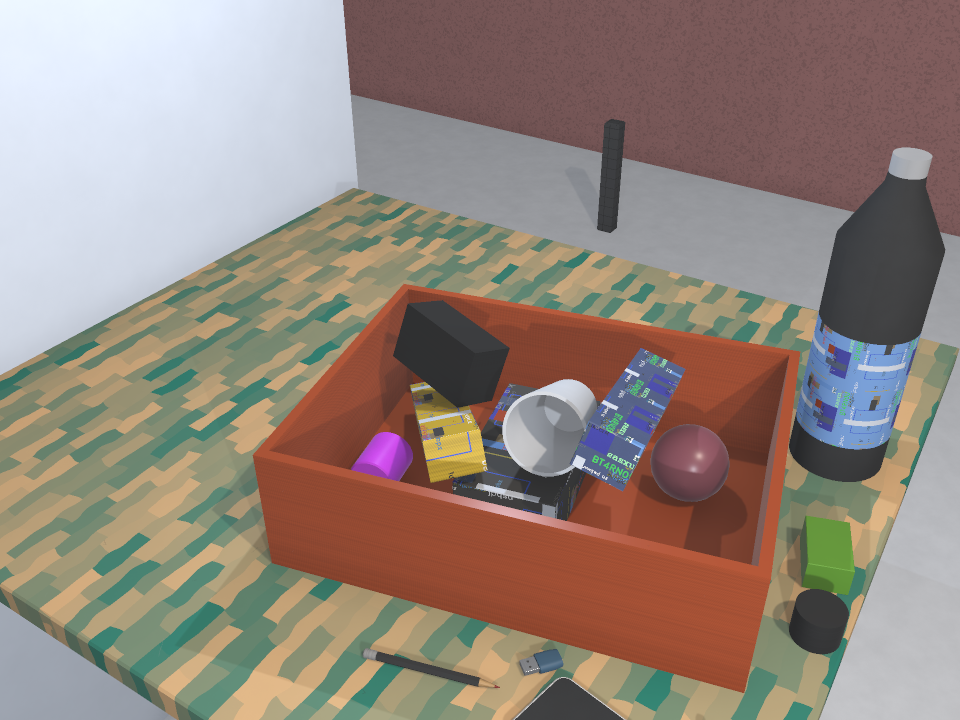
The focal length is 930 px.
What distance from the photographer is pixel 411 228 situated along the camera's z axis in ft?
4.493

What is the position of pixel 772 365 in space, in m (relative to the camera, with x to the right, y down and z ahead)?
(0.273, 0.005, 0.872)

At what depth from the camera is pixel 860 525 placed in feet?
2.767

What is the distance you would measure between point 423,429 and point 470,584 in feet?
0.462

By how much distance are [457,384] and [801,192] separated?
2.637m

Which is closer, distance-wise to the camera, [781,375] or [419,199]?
[781,375]

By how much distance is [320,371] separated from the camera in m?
1.057

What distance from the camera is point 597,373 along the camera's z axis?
3.095 feet

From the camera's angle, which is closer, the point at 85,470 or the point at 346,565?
the point at 346,565

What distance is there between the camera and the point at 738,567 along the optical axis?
63.8 centimetres

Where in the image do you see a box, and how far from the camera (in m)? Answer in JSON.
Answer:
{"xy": [447, 435], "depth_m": 0.773}

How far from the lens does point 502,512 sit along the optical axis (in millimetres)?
685

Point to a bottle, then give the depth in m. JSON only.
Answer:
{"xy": [869, 325], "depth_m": 0.802}

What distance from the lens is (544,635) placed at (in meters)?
0.737

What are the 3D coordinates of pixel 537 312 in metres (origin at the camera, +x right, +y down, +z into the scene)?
(0.057, -0.047, 0.930)

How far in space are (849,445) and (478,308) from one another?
379mm

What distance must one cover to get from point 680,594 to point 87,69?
0.843 metres

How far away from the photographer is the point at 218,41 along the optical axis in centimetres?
117.9

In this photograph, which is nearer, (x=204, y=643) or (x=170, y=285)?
(x=204, y=643)
